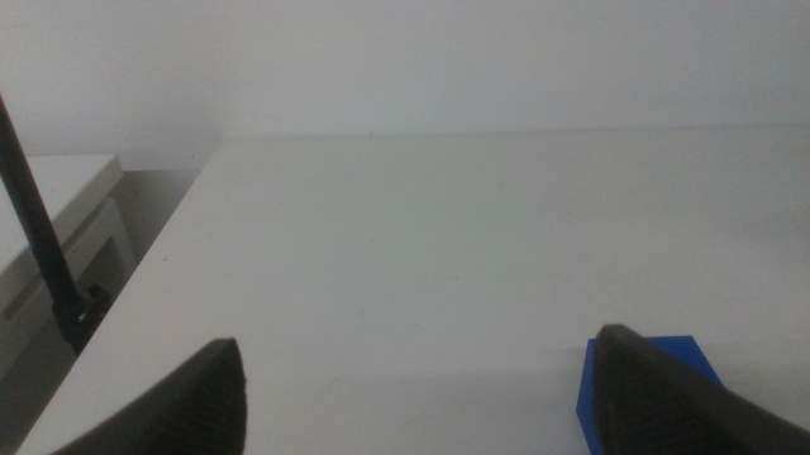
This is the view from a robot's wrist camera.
* **finger-to-dark thin stand seen at (38,240) gap:** 15.4 inches.
